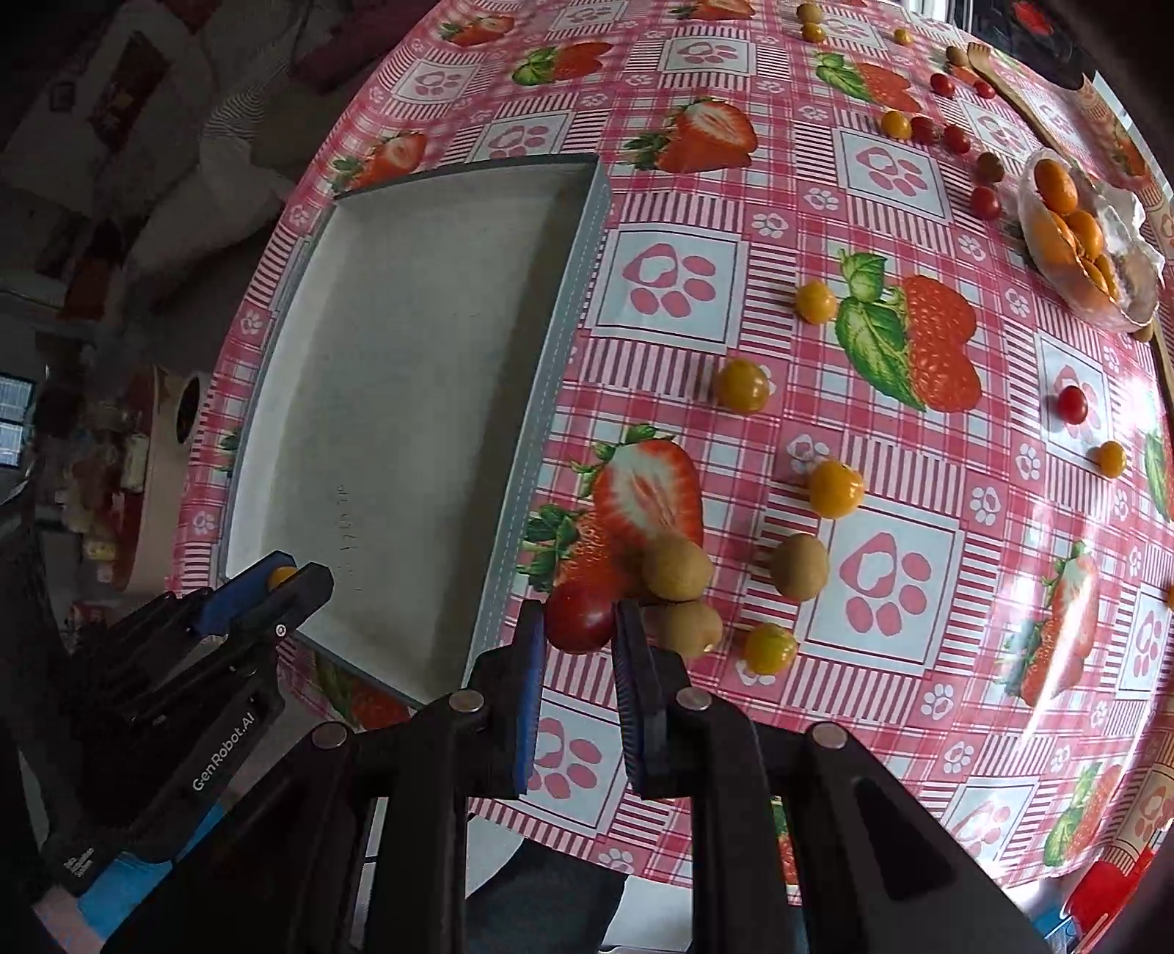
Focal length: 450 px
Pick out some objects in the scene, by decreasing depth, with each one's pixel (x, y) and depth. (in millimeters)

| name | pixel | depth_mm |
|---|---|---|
| gray rectangular tray | [393, 436] | 234 |
| brown round fruit | [675, 568] | 168 |
| brown round fruit | [692, 629] | 163 |
| brown round fruit | [800, 564] | 153 |

